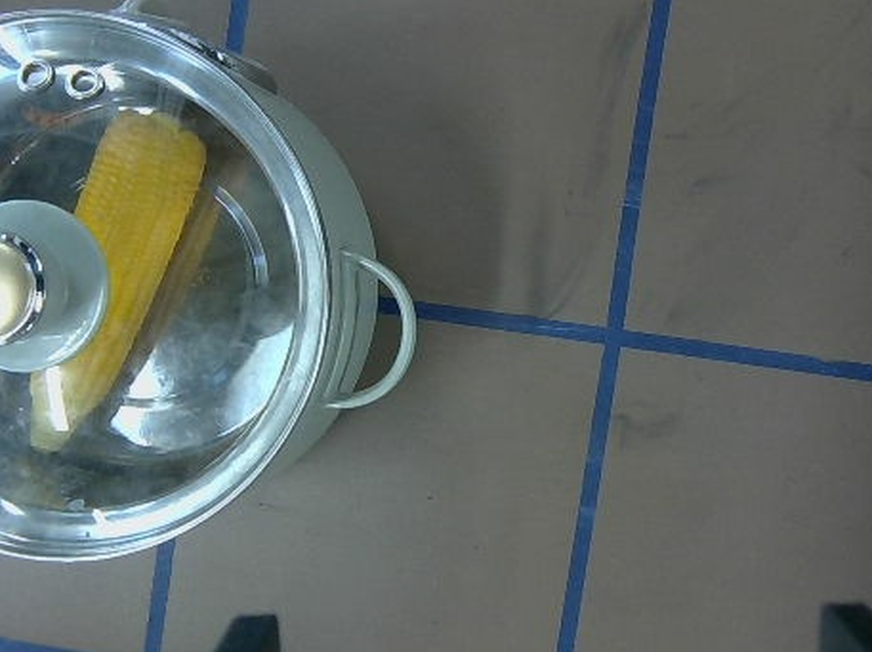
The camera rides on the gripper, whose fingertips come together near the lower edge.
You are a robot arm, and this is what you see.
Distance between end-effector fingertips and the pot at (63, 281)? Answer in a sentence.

The fingertips are 25.9 cm from the pot.

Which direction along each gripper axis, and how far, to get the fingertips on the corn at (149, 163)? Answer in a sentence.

17.1 cm left, 10.0 cm up and 27.6 cm forward to get there.

